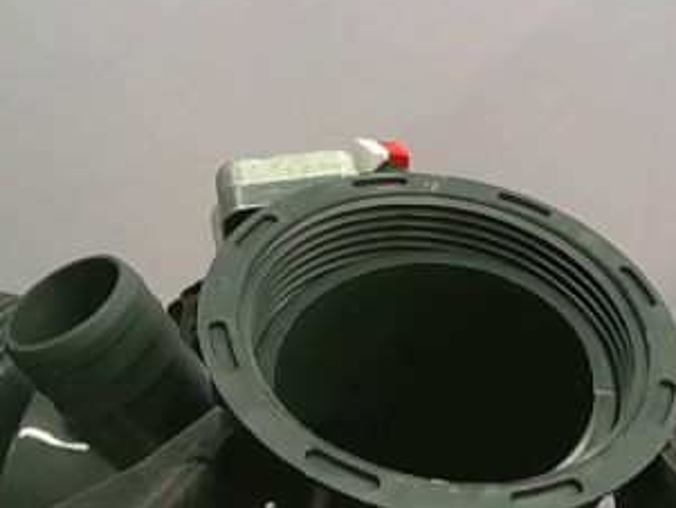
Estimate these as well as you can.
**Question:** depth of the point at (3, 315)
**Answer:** 19.2 centimeters

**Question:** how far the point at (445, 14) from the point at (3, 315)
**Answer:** 63.9 centimeters

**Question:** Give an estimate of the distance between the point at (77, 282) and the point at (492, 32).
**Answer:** 68.0 centimeters

